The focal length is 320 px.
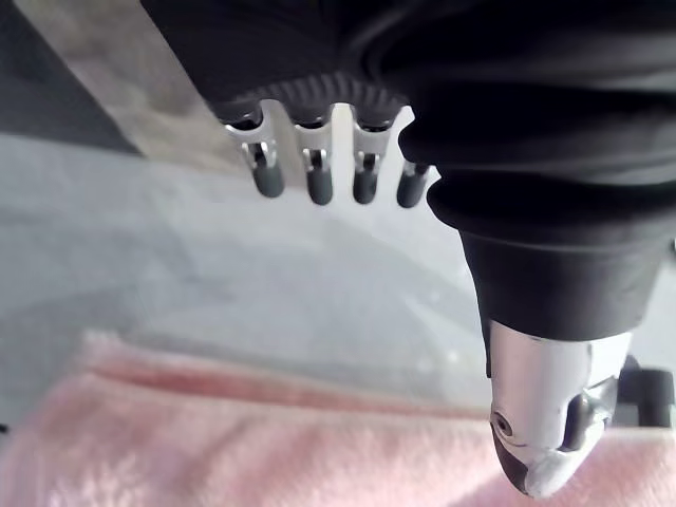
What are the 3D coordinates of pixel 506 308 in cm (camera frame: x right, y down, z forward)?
(3.5, 1.0, 7.0)

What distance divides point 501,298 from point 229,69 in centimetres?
8.6

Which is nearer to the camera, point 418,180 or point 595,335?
point 595,335

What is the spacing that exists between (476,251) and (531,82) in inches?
1.29

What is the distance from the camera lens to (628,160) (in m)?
0.045

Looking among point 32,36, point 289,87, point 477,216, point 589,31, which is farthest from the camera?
point 32,36

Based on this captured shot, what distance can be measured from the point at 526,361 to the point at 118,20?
8.97 inches

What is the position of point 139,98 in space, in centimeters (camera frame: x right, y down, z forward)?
(-13.4, -10.8, 20.8)

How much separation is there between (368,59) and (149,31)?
15.8 cm

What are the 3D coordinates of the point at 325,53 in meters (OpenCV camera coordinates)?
(-0.005, -0.046, 0.070)

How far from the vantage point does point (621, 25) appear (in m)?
0.038

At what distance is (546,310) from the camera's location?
63 millimetres

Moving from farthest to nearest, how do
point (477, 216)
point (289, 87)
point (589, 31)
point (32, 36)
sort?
point (32, 36)
point (289, 87)
point (477, 216)
point (589, 31)

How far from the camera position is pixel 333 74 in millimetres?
77

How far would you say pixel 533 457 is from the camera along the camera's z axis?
92 millimetres

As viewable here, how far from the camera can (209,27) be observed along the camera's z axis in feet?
0.228

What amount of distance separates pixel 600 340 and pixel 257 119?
131 mm

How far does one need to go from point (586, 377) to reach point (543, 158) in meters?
0.051

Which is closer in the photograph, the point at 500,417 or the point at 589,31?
the point at 589,31

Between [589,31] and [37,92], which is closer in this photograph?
[589,31]

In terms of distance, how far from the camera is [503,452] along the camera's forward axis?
10.1cm

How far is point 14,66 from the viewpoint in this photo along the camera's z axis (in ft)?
0.641

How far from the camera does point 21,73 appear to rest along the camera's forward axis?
20.1 cm
